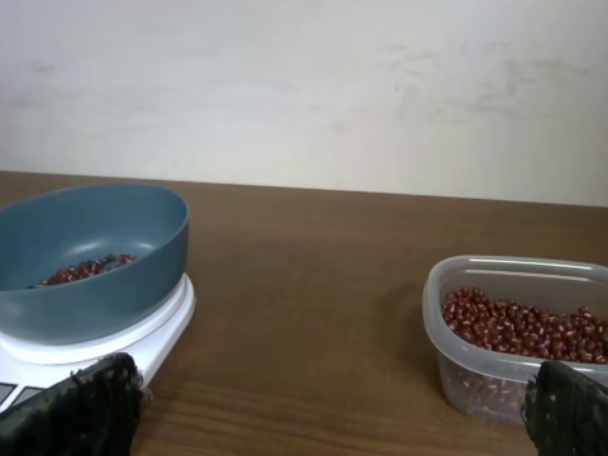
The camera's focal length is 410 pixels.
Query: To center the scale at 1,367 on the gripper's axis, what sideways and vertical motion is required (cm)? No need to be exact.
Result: Move 25 cm to the left and 14 cm down.
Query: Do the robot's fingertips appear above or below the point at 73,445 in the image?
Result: In the image, the robot's fingertips are above the point at 73,445.
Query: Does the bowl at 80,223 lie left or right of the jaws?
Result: Looks like left.
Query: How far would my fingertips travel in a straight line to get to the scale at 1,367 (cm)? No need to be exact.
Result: Approximately 32 cm.
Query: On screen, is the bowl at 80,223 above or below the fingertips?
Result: The bowl at 80,223 appears above the fingertips in the frame.
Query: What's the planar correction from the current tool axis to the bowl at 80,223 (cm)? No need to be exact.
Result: The in-plane displacement from the gripper axis to the bowl at 80,223 amounts to 24 cm to the left and 8 cm down.
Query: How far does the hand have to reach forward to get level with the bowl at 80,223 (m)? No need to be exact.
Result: The bowl at 80,223: 0.28 m.
